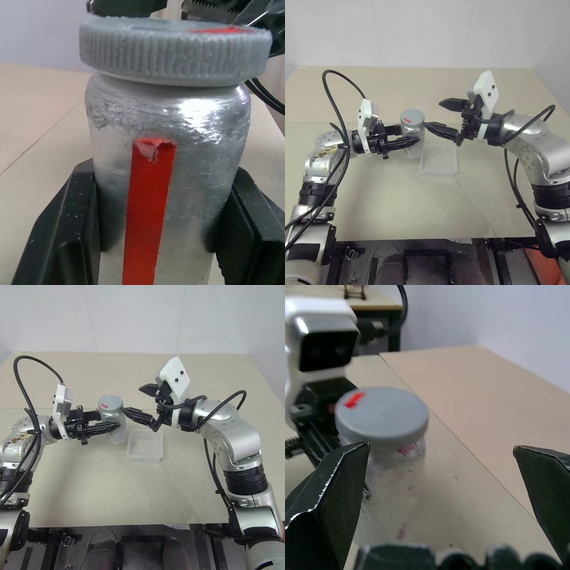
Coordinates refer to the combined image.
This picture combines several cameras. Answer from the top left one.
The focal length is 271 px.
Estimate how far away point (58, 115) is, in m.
0.439
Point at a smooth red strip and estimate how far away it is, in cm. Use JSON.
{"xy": [146, 236], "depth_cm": 6.8}
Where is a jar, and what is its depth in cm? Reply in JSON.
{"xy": [168, 148], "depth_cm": 5.8}
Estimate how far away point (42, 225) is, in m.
0.063
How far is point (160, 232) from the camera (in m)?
0.067
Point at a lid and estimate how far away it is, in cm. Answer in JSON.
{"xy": [173, 48], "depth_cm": 5.3}
